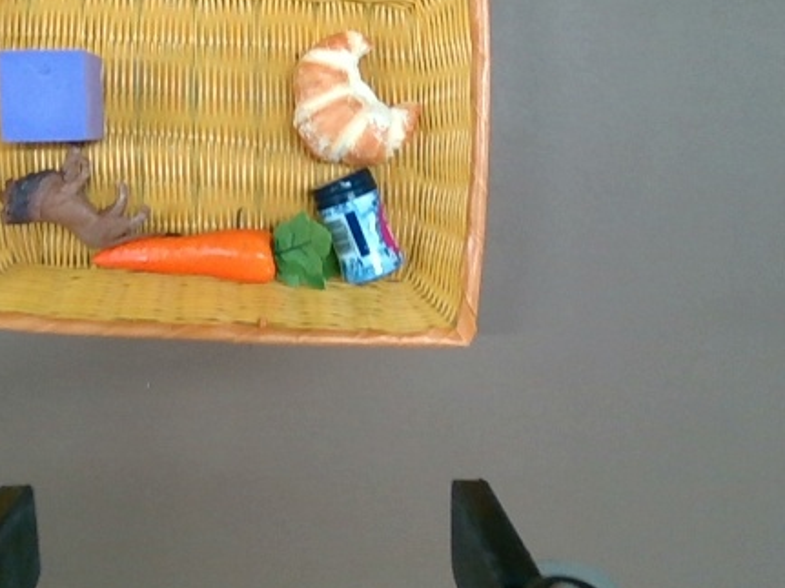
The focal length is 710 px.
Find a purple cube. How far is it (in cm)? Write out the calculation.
Pixel: (48, 88)
Endpoints: (50, 51), (50, 141)
Size in pixels = 141 - 51 = 90 px
True size ~ 6.0 cm
Depth = focal length * true size / size in pixels = 710 * 6.0 / 90 = 47.3 cm
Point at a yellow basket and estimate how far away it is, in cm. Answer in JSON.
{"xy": [199, 13], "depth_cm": 52.9}
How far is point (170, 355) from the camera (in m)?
0.57
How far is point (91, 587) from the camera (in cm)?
59.0
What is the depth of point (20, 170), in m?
0.54
